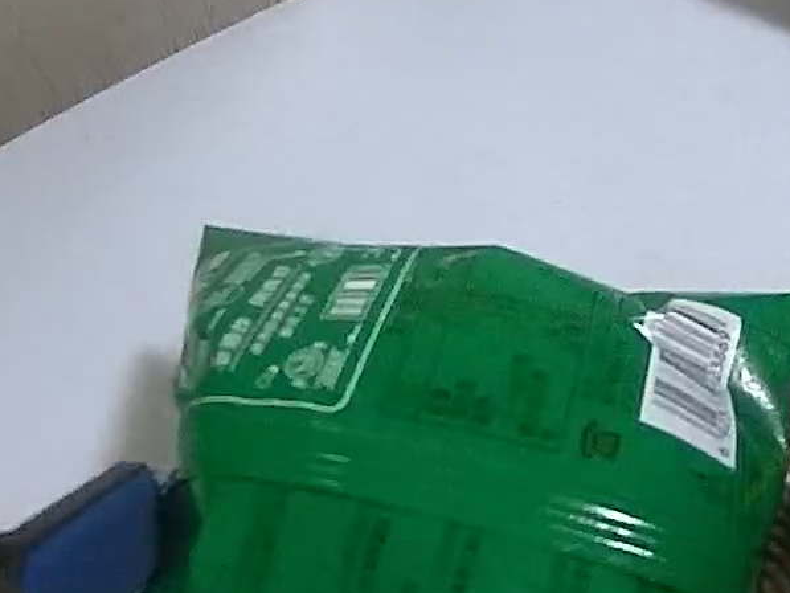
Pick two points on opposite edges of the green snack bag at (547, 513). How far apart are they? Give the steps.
Physical span ≈ 8.4 cm
Edge pixels: (180, 469), (769, 540)
Span in pixels = √((769 − 180)² + (540 − 469)²) = 593 px
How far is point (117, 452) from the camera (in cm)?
22.4
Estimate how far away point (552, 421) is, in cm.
12.9
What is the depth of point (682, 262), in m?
0.228
